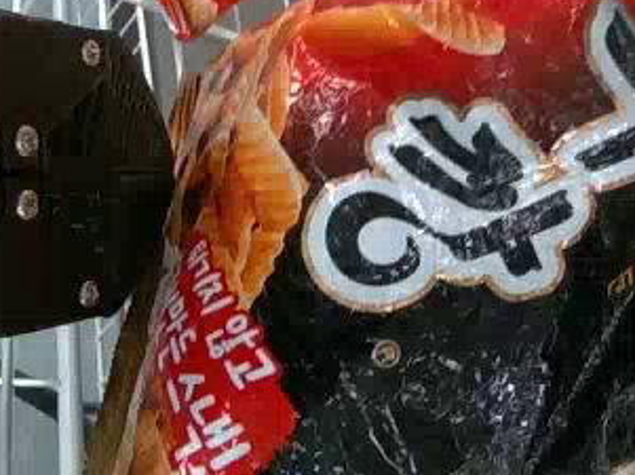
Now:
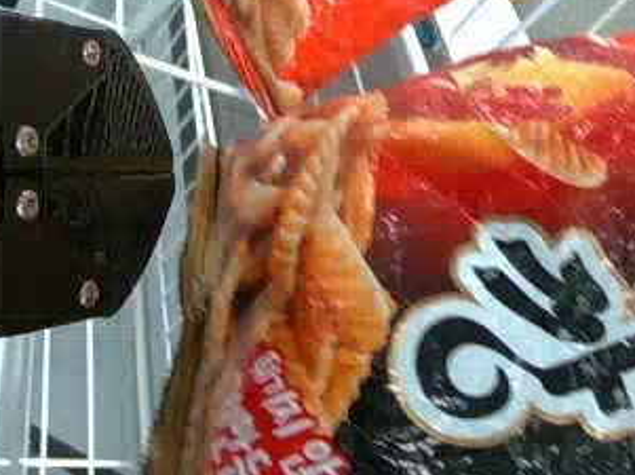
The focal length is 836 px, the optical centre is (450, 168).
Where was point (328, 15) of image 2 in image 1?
out of view
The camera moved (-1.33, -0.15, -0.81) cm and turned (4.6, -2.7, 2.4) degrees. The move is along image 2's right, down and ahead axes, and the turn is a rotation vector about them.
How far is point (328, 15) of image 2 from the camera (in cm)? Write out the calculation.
Same point in image 1: out of view, so can't triangulate
Depth by eye ≈ 26.1 cm
